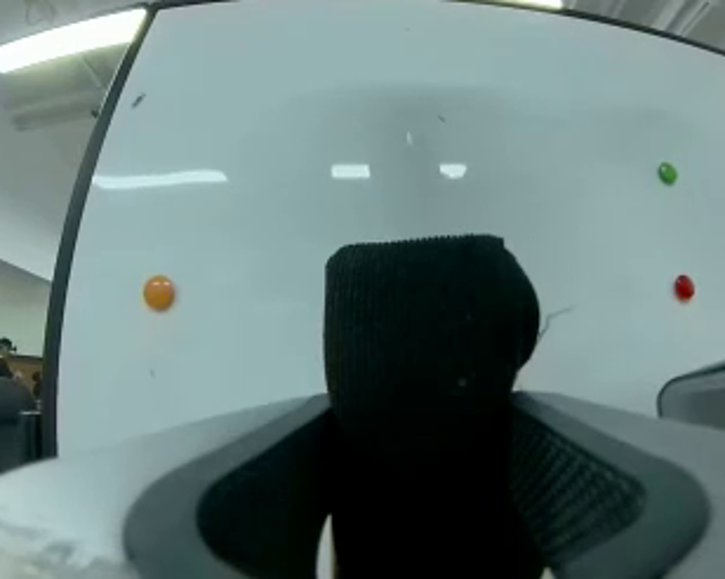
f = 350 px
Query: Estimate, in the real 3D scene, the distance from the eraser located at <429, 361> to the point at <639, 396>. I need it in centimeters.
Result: Just about 34.7 cm.
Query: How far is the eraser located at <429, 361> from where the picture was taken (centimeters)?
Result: The depth is 8.8 cm.
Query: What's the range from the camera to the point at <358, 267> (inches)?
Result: Approximately 3.9 in.
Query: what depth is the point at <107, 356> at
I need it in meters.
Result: Looks like 0.302 m.
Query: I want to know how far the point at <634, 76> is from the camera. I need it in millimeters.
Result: About 392 mm.
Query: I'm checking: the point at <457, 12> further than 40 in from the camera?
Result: no
